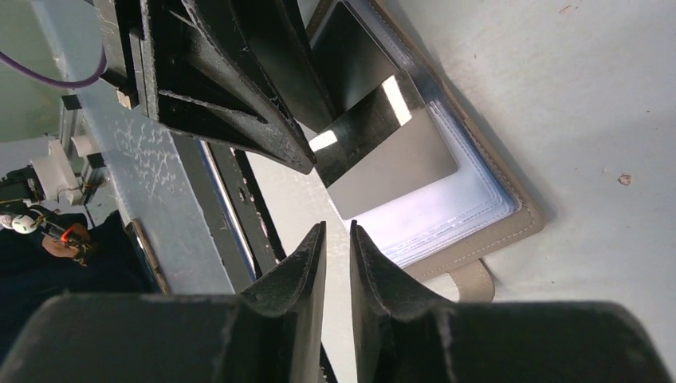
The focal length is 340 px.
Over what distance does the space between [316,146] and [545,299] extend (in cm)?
14.4

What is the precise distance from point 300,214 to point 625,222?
202mm

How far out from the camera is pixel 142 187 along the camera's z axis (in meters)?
0.545

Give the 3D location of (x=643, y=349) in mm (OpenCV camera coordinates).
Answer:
(27, 14, 31)

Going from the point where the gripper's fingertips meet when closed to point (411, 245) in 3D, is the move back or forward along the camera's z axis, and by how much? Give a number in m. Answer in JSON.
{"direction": "forward", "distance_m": 0.038}

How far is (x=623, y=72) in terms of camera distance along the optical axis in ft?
0.382

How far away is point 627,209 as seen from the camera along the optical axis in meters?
0.127

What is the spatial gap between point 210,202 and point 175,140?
0.085 metres

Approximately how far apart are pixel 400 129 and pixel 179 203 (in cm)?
36.7

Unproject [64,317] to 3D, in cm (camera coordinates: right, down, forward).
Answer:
(-2.6, 1.2, 3.2)

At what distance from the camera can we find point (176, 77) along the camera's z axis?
6.05 inches

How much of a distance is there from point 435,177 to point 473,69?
5.1cm

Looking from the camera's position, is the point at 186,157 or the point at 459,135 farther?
the point at 186,157

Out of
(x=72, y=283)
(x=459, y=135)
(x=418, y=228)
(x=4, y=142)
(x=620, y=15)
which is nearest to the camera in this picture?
(x=620, y=15)

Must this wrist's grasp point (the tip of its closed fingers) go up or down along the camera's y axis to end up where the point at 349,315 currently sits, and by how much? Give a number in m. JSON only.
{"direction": "down", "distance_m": 0.081}

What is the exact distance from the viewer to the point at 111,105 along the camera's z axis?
534mm

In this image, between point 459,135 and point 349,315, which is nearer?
point 459,135

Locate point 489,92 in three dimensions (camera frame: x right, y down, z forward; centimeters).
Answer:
(6.4, -4.3, 14.8)

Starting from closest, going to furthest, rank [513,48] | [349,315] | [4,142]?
[513,48] → [349,315] → [4,142]

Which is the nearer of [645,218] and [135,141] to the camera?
[645,218]

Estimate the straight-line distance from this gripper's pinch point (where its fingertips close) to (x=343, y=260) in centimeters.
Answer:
11.0

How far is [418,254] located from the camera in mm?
186

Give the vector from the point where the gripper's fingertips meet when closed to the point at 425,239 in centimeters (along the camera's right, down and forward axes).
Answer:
(4.6, 0.8, 3.1)

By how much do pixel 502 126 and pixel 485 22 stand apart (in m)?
0.043

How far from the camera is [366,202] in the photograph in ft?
0.655

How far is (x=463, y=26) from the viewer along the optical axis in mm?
147

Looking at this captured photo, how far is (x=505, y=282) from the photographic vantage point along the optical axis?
6.68 inches
